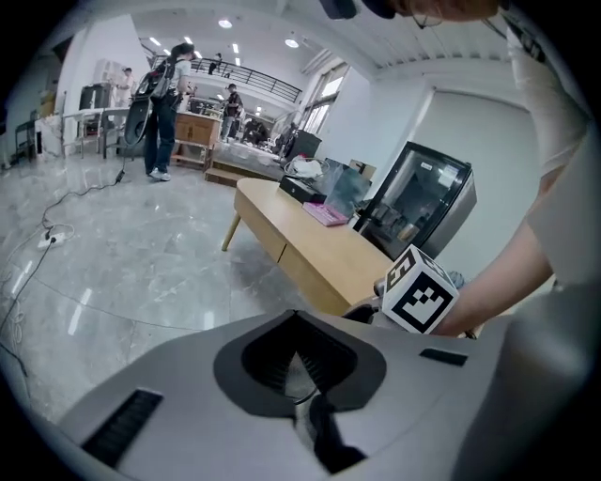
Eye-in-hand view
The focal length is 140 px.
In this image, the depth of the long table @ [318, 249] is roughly 0.43 m.
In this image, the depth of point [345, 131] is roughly 2.27 m.
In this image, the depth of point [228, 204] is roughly 1.31 m.
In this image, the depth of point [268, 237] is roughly 0.50 m.
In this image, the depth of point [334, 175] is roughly 1.56 m.
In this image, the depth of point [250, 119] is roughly 4.67 m.
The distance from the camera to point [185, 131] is 1.28 m.
